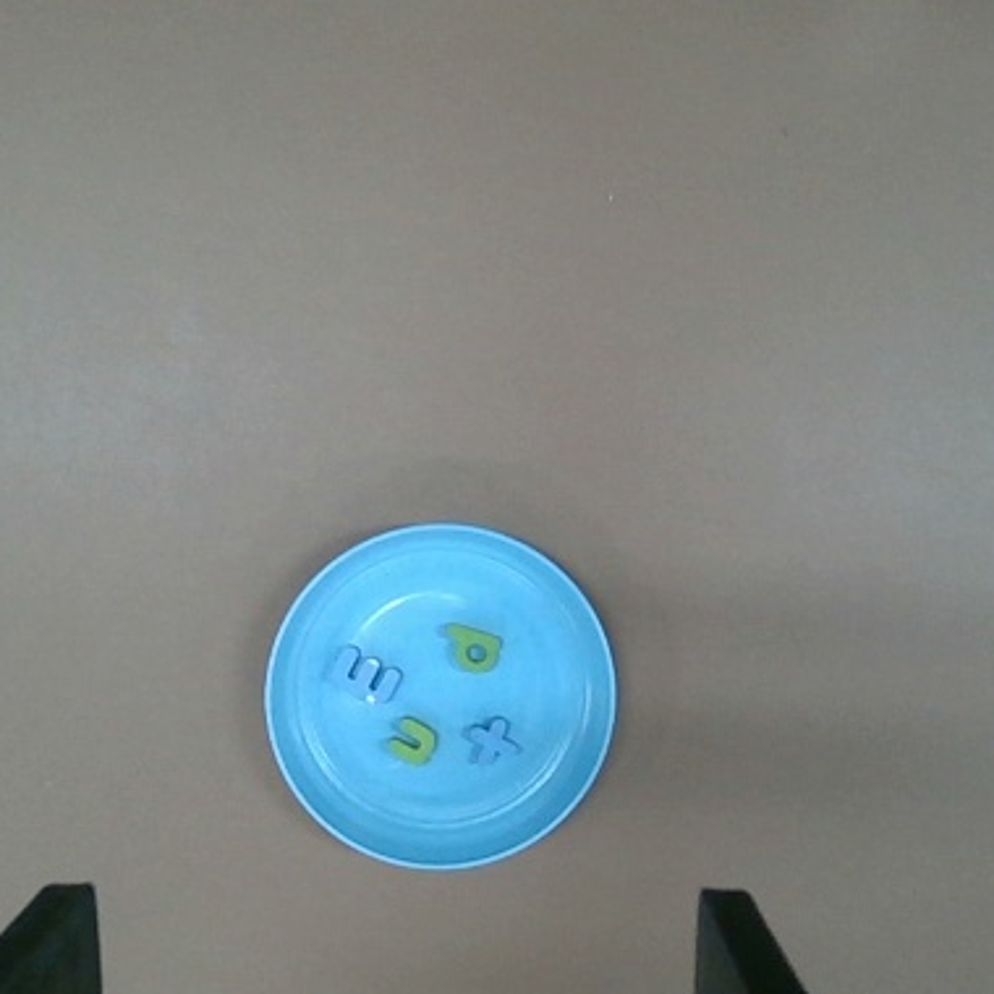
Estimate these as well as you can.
The approach depth from the fingertips to the blue plate at (443,668) is about 43 cm.
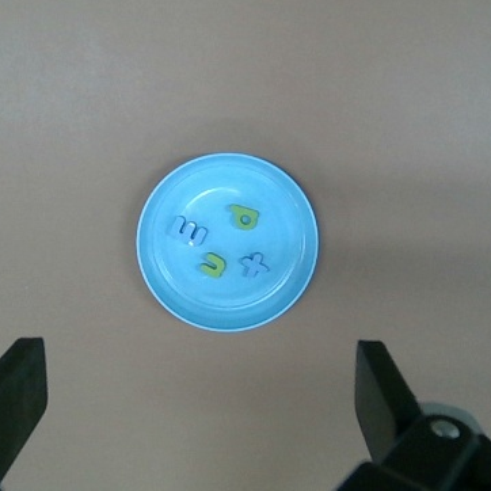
The approach depth from the fingertips to the blue plate at (227,240) is about 43 cm.
